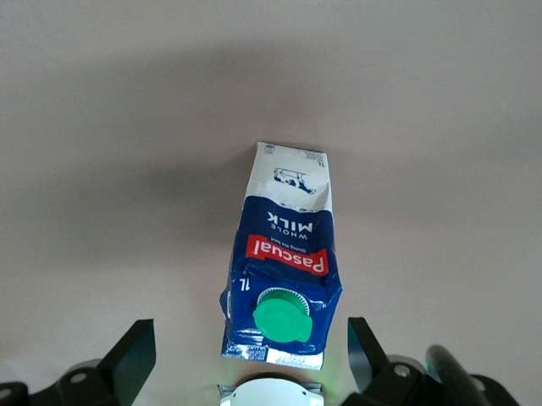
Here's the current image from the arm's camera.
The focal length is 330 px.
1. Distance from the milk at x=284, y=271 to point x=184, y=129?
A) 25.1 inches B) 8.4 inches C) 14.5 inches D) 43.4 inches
B
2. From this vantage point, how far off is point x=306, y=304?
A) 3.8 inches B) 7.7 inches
B
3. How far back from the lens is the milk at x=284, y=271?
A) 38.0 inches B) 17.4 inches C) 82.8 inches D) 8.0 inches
D
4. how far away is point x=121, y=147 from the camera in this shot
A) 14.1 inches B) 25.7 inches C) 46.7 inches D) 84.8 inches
A
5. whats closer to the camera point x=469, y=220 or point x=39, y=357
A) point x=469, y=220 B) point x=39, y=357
A
